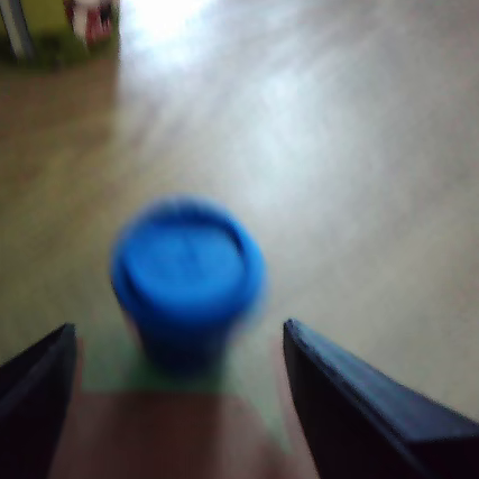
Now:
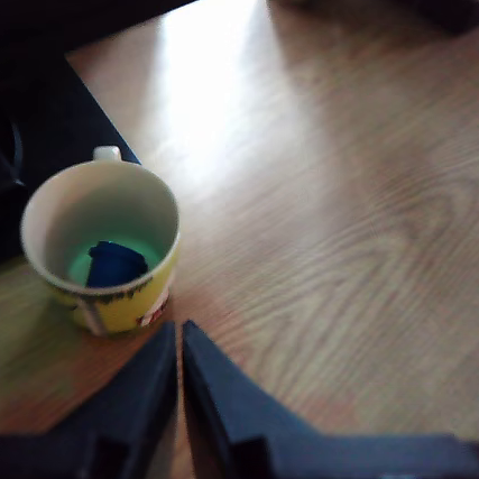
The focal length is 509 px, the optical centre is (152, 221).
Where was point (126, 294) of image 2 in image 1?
out of view
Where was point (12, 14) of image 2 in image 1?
out of view
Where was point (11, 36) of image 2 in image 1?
out of view
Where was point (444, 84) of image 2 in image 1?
out of view
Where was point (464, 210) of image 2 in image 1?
out of view
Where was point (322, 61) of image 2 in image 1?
out of view
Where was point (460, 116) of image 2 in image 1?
out of view
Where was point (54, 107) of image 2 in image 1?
out of view
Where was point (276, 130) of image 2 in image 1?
out of view
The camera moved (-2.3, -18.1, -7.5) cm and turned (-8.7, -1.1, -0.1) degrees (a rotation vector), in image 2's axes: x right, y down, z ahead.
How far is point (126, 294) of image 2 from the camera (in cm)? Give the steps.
Match in image 1: out of view, so can't triangulate
Depth by eye ≈ 24.8 cm
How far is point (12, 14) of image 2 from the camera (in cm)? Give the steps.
Match in image 1: out of view, so can't triangulate
Depth by eye ≈ 25.5 cm
